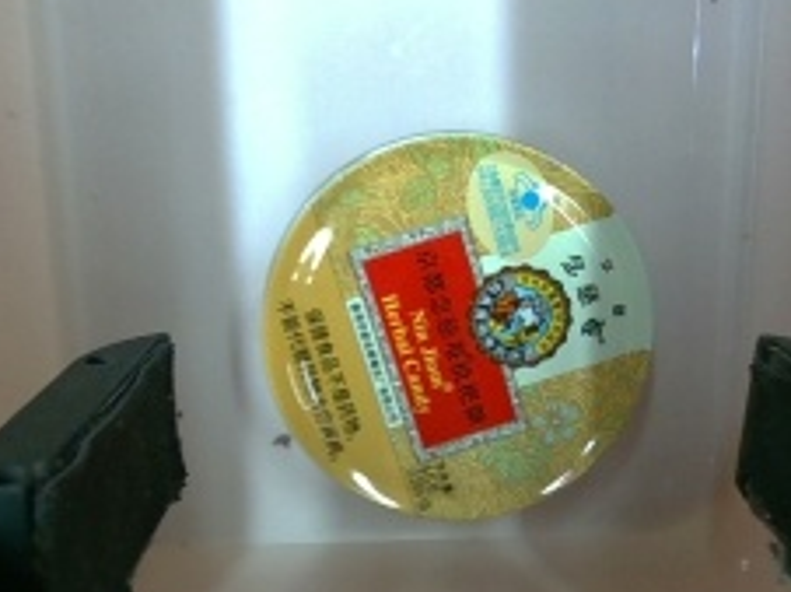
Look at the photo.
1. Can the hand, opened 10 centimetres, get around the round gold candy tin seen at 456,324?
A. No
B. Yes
B
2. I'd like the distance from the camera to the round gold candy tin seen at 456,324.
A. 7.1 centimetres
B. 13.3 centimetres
B
